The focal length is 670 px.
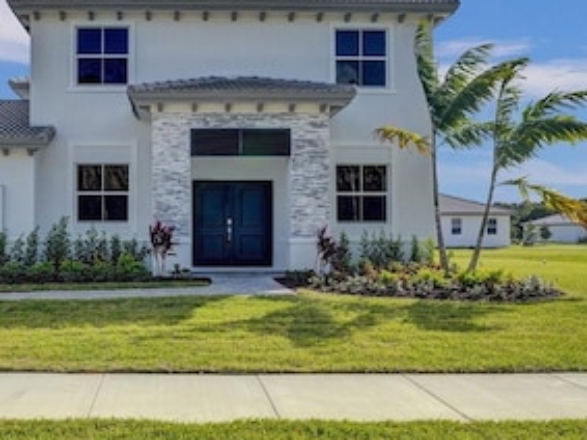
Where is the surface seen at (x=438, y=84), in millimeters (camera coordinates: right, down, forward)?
(3444, -3340, 17729)

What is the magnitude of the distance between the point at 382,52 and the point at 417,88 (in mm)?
1403

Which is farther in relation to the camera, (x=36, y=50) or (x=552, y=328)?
(x=36, y=50)

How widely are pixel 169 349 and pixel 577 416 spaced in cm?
438

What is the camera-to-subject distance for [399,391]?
7025 mm

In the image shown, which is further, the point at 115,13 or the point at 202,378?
the point at 115,13

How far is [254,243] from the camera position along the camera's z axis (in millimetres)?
19438

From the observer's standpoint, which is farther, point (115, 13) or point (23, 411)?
point (115, 13)

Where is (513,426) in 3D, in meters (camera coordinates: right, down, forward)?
(1.72, 1.66, 5.82)

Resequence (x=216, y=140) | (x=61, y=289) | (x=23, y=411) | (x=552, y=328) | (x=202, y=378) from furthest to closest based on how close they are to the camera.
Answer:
(x=216, y=140), (x=61, y=289), (x=552, y=328), (x=202, y=378), (x=23, y=411)

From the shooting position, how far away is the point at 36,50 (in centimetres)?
1796

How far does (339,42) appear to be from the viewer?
1982 centimetres

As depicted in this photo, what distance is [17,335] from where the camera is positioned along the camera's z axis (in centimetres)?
875

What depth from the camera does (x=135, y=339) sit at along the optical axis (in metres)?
8.75

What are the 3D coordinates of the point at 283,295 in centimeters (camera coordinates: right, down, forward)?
(-24, 149, 1345)

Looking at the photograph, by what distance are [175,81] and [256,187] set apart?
12.3 ft

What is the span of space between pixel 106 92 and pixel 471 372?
13.6 metres

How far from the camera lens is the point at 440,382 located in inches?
295

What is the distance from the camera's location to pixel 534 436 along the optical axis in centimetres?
555

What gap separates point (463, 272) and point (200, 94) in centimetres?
739

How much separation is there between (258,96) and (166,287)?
17.9 ft

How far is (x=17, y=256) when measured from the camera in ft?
54.1

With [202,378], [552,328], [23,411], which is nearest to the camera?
[23,411]
